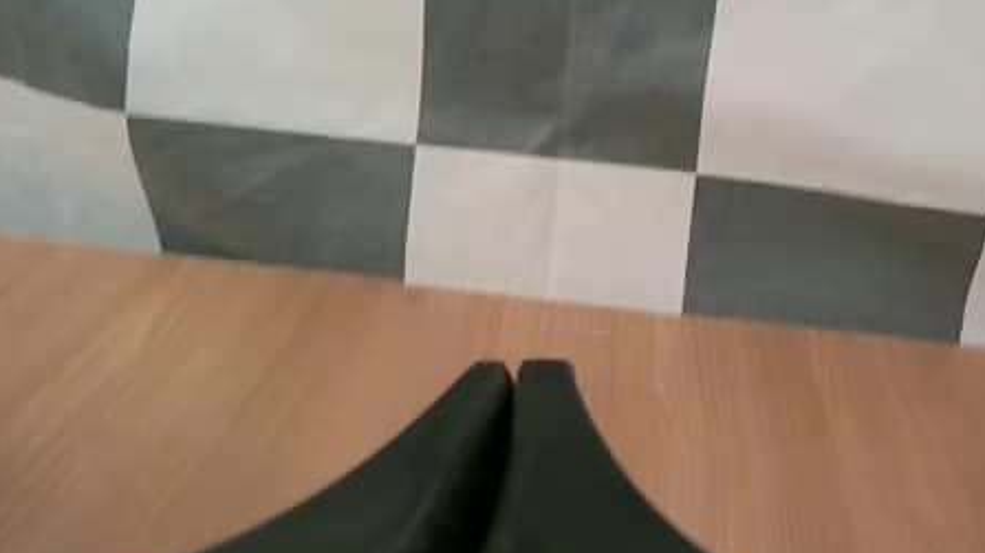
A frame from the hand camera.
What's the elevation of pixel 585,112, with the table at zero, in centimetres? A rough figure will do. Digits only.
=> 10
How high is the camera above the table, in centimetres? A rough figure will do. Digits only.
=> 26
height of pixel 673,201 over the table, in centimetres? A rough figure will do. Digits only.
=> 6
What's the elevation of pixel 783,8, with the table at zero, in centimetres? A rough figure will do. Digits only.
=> 17
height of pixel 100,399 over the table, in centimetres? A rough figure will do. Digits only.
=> 0
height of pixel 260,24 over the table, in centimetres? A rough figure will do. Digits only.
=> 13
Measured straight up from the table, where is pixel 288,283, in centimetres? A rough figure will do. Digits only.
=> 0
